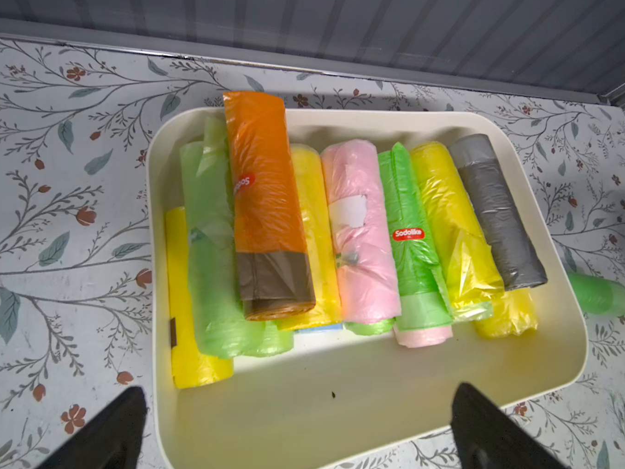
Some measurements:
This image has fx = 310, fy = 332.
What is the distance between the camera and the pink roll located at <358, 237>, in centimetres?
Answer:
About 23.2 cm.
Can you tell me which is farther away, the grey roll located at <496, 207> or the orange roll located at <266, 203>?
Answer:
The grey roll is further.
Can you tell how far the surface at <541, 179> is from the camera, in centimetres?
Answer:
That's 45.8 cm.
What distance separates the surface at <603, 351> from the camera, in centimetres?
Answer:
Close to 39.6 cm.
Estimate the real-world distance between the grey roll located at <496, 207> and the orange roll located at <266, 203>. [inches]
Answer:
Just about 8.8 in.
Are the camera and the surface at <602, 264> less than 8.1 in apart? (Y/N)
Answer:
N.
